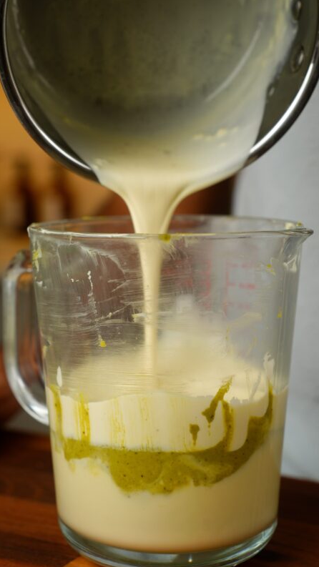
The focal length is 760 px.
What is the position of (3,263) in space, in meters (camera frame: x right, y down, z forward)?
(-0.39, -0.05, 1.90)

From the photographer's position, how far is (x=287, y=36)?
570 mm

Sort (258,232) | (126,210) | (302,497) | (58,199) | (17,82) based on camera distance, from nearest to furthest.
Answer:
(258,232) → (17,82) → (302,497) → (126,210) → (58,199)

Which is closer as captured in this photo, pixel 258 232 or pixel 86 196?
pixel 258 232

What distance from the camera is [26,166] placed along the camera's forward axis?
239 centimetres

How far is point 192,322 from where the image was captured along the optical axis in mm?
476

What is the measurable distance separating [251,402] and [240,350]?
4cm

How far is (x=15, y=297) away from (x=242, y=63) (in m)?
0.26

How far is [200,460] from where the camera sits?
488 mm

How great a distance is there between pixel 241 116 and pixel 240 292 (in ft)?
0.56

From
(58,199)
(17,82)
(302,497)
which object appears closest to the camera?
(17,82)

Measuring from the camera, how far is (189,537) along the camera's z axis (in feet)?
1.64

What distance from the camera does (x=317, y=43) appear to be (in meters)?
0.54

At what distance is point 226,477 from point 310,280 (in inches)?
11.3

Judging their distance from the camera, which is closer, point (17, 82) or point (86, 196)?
point (17, 82)

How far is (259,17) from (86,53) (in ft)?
0.44

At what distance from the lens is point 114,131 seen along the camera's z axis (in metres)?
0.60

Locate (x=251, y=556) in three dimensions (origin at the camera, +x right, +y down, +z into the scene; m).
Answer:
(0.06, 0.19, 0.53)

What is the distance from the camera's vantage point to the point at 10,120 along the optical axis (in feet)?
7.99

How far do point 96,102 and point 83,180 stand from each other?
1.69 meters

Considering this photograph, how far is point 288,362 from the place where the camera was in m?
0.53

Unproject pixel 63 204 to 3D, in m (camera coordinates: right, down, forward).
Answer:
(-0.29, -0.24, 2.32)

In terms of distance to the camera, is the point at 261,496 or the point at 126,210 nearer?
the point at 261,496
